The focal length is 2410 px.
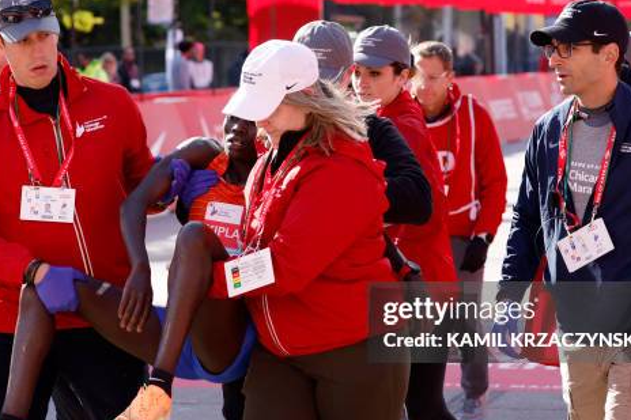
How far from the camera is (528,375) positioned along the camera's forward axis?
46.9 ft

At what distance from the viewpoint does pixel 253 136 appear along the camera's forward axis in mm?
8207

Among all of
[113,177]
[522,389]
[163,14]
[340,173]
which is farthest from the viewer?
[163,14]

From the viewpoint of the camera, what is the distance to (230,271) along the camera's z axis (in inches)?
267

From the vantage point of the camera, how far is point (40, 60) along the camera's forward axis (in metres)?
8.00

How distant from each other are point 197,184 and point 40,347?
83cm

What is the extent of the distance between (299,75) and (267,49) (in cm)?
15

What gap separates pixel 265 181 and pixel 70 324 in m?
1.21

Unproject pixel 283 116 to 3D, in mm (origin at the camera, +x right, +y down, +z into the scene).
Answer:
(-93, -272, 6979)

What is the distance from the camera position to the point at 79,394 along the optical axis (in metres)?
8.07

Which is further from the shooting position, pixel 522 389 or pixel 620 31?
pixel 522 389

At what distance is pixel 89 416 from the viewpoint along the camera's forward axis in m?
8.28

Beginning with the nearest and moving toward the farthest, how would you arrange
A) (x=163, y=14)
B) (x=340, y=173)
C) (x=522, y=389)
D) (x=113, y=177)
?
(x=340, y=173)
(x=113, y=177)
(x=522, y=389)
(x=163, y=14)

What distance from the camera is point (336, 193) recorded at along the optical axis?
6.78m

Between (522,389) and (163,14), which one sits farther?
(163,14)

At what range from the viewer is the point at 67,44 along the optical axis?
72148 mm

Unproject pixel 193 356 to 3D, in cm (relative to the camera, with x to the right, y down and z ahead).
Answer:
(-37, 44, 729)

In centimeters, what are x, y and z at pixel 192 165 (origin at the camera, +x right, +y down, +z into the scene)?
(-42, -15, 815)

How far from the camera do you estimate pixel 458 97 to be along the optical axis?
38.2 feet

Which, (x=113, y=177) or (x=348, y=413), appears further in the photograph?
(x=113, y=177)

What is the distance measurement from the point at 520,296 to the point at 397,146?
2.14ft

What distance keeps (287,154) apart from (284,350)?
582 mm

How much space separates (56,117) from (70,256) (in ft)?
1.53
